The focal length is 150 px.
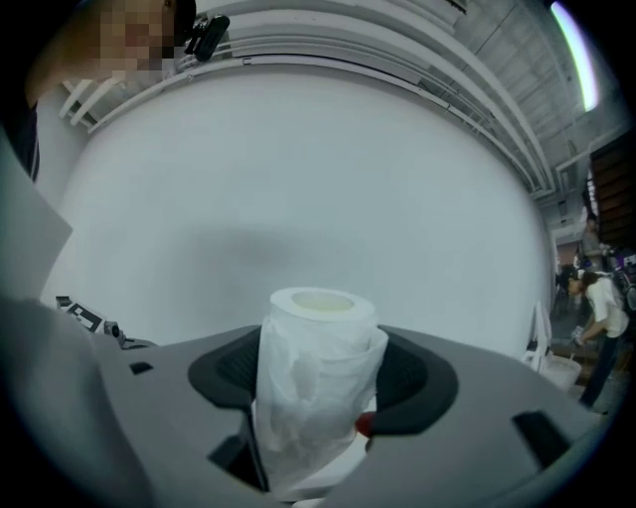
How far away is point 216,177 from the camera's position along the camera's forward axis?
1.185ft

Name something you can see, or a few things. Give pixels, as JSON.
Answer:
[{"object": "toilet paper roll", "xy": [316, 382]}]

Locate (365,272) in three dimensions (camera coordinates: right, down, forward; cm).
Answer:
(12.2, 5.3, 38.3)

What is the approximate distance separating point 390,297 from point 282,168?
470mm

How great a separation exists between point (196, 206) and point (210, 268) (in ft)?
0.61

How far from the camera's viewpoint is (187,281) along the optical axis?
0.32 m

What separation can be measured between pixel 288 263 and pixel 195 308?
0.907 ft

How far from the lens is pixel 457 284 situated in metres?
0.42

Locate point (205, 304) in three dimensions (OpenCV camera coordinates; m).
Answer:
(-0.288, 0.131, 0.316)

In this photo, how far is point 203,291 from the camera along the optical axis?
32.0 cm

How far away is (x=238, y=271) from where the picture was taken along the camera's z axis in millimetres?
342

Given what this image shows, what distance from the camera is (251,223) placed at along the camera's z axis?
0.36 metres

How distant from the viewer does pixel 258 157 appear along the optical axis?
0.38 meters

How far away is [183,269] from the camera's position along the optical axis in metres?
0.32

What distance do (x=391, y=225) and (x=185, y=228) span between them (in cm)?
58.4
